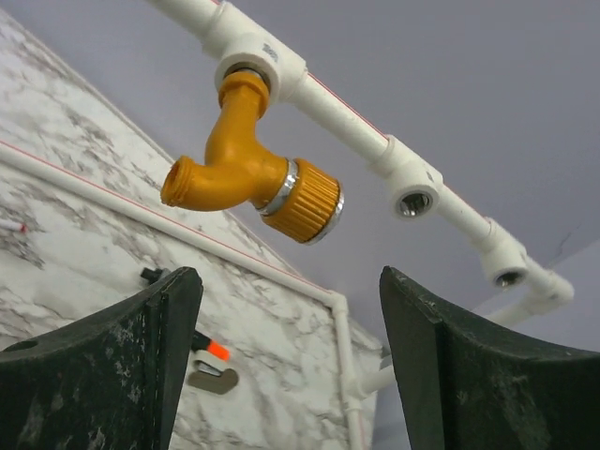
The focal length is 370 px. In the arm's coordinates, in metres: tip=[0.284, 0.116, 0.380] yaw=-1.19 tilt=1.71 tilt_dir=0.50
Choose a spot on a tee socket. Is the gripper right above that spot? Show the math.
Tee socket: pixel (248, 61)
Spot straight below the gripper: below the image
Gap right in the image ≈ -0.050 m
Gap up in the image ≈ 0.111 m
Image right, in the arm's axes = (cos(yaw), sin(yaw)) = (cos(-1.19), sin(-1.19)) = (0.372, -0.928)
Image up, in the arm's axes = (-sin(yaw), cos(yaw)) = (0.928, 0.372)
Move = gap right × image right + gap up × image up = -0.050 × (0.372, -0.928) + 0.111 × (0.928, 0.372) = (0.084, 0.088) m
New position = tip + move = (0.284, 0.116) + (0.084, 0.088) = (0.368, 0.204) m
Length of the move = √(0.084² + 0.088²) = 0.122 m
Lined up (within 0.02 m)? 0.122 ≥ 0.02, so no
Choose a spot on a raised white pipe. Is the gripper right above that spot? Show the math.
Raised white pipe: pixel (347, 117)
Spot straight below the gripper: below the image
Gap right in the image ≈ 0.028 m
Gap up in the image ≈ 0.150 m
Image right, in the arm's axes = (cos(yaw), sin(yaw)) = (cos(-1.19), sin(-1.19)) = (0.372, -0.928)
Image up, in the arm's axes = (-sin(yaw), cos(yaw)) = (0.928, 0.372)
Move = gap right × image right + gap up × image up = 0.028 × (0.372, -0.928) + 0.150 × (0.928, 0.372) = (0.150, 0.030) m
New position = tip + move = (0.284, 0.116) + (0.150, 0.030) = (0.434, 0.146) m
Length of the move = √(0.150² + 0.030²) = 0.153 m
Lined up (within 0.02 m)? 0.153 ≥ 0.02, so no
